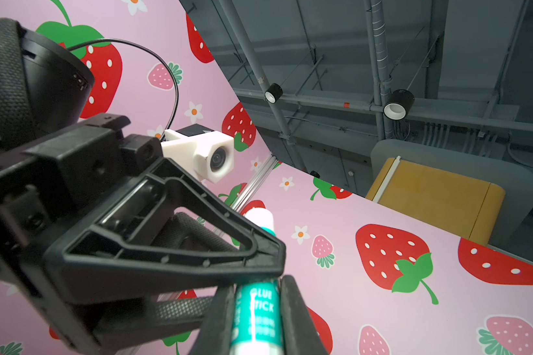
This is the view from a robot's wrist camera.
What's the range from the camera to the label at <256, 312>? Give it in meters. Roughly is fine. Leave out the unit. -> 0.07
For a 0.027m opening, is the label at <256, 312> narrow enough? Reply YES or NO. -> YES
